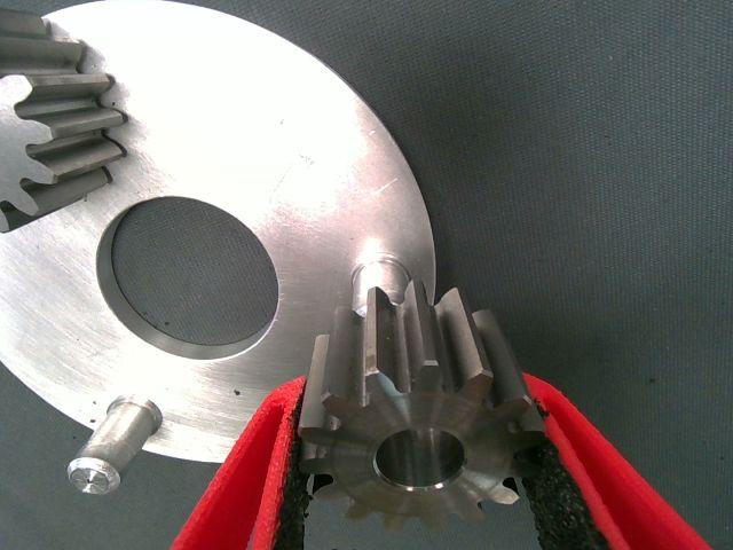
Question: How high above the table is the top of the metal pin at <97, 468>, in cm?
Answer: 3.3

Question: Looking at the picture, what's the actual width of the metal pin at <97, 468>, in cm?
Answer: 1.4

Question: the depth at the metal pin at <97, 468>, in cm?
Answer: 12.0

